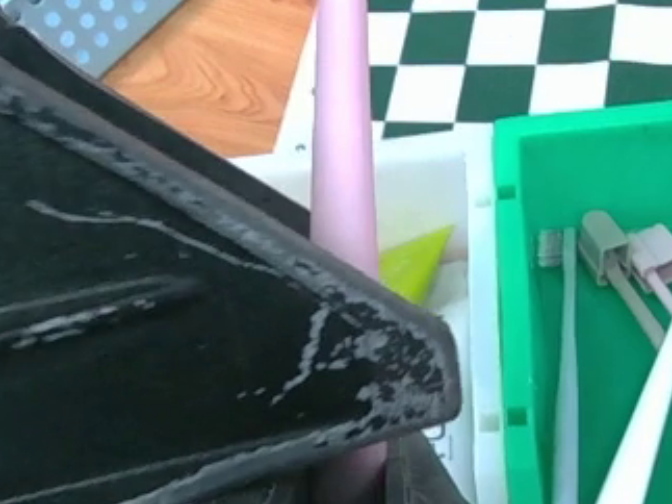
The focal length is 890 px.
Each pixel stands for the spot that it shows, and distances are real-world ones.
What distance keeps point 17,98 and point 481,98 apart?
393 millimetres

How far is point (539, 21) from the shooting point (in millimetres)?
475

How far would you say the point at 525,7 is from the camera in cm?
48.3

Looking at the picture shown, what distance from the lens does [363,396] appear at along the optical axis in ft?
0.350

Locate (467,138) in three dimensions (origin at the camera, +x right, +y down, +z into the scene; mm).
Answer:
(53, -44, 357)

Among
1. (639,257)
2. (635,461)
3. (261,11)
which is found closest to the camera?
(635,461)

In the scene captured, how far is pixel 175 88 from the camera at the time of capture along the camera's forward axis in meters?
0.530

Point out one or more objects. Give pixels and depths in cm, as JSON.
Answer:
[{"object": "pink toothbrush", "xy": [344, 88], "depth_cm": 12.5}]

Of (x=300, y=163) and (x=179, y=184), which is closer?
(x=179, y=184)

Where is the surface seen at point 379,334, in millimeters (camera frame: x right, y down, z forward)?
(5, 10, 105)

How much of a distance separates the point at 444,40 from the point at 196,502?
1.369ft

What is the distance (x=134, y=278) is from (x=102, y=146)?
14 mm

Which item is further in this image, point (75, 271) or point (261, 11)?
point (261, 11)

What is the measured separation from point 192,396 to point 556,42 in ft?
1.333

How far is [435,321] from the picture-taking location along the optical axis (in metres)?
0.110

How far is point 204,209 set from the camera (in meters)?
0.097

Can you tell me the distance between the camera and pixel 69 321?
0.095m

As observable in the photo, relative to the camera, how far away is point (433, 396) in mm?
109
